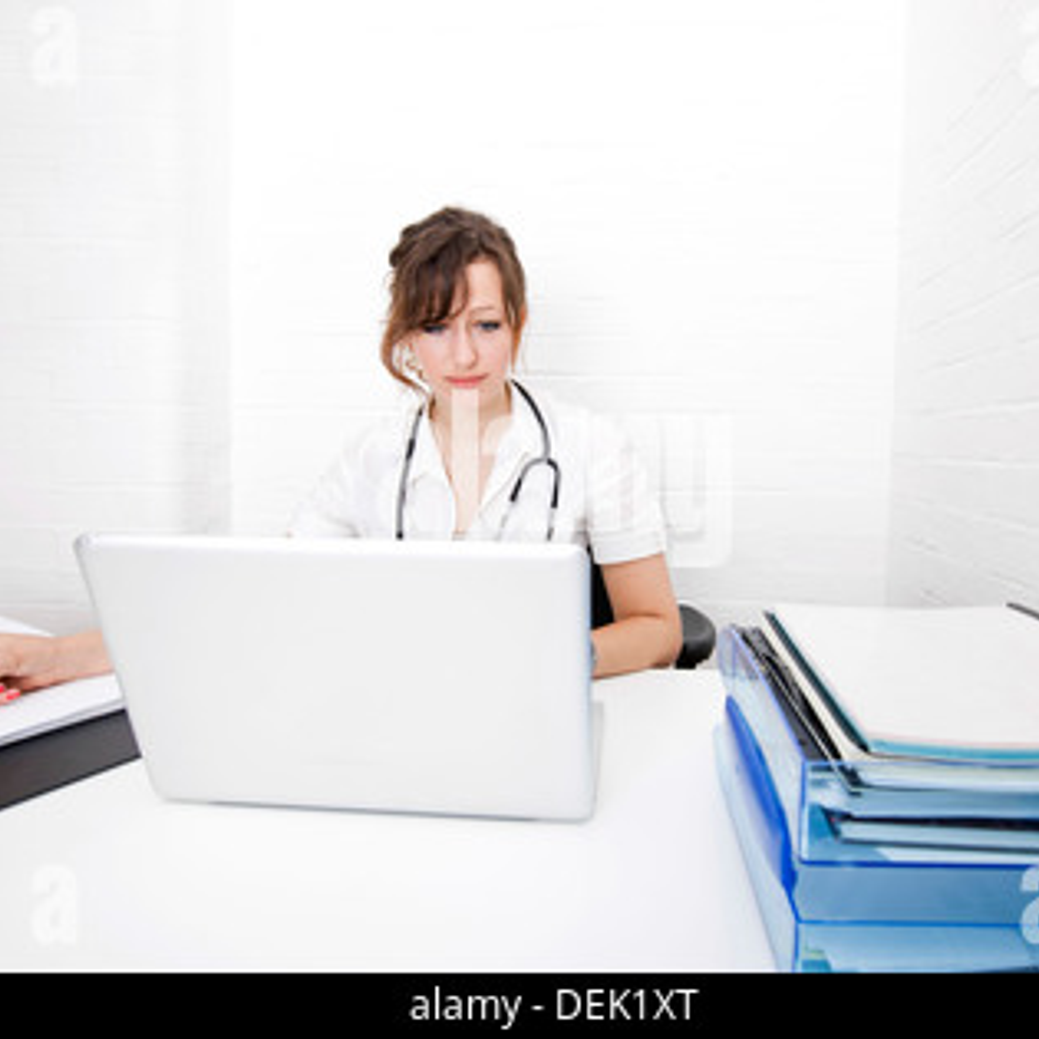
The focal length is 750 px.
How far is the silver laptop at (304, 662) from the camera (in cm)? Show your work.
Edges: (114, 672), (593, 685)
True size ≈ 35.4 cm
Size in pixels = √((593 − 114)² + (685 − 672)²) = 479 px
Distance from the camera = focal length × true size ÷ size in pixels = 750 × 35.4 ÷ 479 = 55.4 cm
